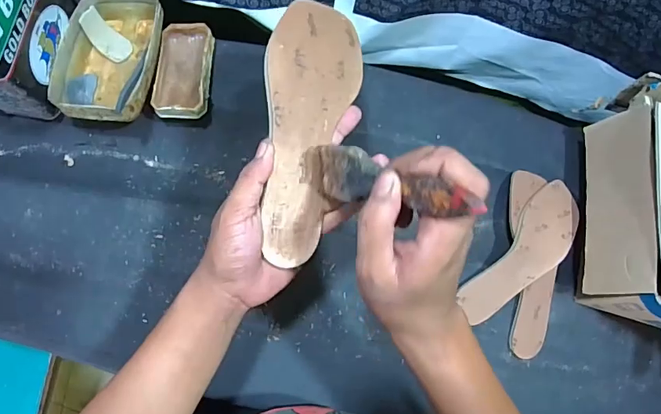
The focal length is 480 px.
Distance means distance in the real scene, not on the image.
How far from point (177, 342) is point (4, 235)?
0.365 m

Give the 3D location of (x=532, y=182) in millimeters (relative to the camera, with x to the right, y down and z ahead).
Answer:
(281, -40, 626)

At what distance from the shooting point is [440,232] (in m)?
0.274

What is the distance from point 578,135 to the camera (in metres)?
0.658

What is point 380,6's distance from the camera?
2.210ft

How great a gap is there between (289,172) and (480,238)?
35.8 centimetres

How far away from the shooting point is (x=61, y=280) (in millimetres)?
534

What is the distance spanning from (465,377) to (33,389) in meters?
0.795

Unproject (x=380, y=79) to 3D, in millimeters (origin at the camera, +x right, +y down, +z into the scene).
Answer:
(71, -170, 634)

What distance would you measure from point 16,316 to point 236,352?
0.296 metres

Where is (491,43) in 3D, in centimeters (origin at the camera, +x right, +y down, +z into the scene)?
(30.1, -29.8, 81.3)

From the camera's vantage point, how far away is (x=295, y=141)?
0.373 metres

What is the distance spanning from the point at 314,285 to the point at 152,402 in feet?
0.920

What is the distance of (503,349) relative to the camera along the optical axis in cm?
59.5

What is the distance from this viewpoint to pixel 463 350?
12.95 inches

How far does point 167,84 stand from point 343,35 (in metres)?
0.277

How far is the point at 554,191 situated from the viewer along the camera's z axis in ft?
2.030

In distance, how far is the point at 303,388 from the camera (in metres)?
0.536
